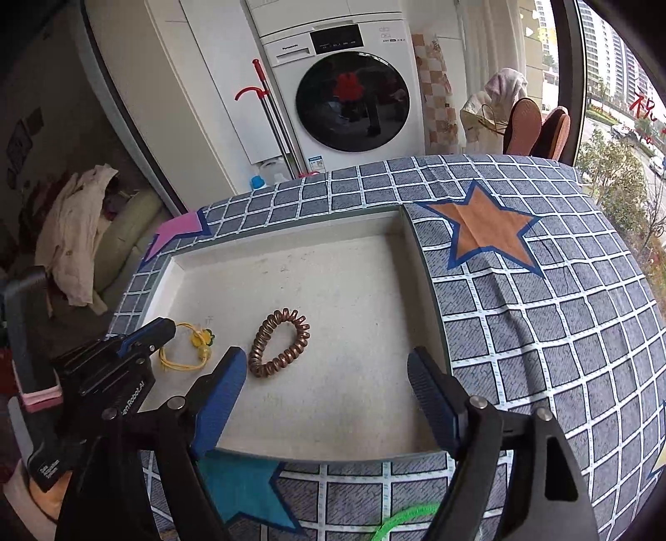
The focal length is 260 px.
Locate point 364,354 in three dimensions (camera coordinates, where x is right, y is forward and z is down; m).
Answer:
(0.029, 0.185, 0.053)

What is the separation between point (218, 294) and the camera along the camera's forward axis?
0.863ft

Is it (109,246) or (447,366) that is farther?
(109,246)

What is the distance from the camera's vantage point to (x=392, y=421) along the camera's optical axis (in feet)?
0.494

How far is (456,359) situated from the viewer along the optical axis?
0.165 meters

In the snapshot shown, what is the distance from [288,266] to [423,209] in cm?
16.3

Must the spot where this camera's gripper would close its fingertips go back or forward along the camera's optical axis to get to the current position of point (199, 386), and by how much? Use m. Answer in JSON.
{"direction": "back", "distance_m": 0.048}

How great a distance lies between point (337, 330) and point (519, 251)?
198 mm

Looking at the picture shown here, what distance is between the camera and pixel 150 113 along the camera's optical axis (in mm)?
610

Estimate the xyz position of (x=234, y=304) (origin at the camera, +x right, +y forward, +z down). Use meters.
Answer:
(-0.093, 0.248, 0.020)

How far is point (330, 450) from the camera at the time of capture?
0.147 m

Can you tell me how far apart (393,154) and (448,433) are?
4.122 feet

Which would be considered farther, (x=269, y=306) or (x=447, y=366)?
(x=269, y=306)

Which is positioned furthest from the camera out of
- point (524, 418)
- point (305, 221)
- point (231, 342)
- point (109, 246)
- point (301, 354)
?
point (109, 246)

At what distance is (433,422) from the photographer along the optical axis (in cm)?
7.9

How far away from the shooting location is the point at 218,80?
78.2cm

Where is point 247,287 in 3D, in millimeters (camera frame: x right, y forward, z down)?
(-82, 258, 3)

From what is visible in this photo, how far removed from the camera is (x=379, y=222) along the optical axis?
244 mm

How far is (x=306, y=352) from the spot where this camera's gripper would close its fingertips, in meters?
0.073

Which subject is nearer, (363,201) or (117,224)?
(363,201)

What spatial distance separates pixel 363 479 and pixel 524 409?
12.2 centimetres

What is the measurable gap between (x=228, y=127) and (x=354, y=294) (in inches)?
44.15

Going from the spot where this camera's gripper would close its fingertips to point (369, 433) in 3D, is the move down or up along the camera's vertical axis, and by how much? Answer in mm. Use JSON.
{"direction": "down", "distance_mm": 63}

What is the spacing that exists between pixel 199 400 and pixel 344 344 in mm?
134

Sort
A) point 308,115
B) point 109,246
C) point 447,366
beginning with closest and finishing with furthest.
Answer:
point 447,366 → point 109,246 → point 308,115

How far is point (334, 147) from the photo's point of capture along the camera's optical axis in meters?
1.069

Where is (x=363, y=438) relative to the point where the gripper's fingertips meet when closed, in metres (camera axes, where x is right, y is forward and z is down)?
(0.024, 0.019, 0.066)
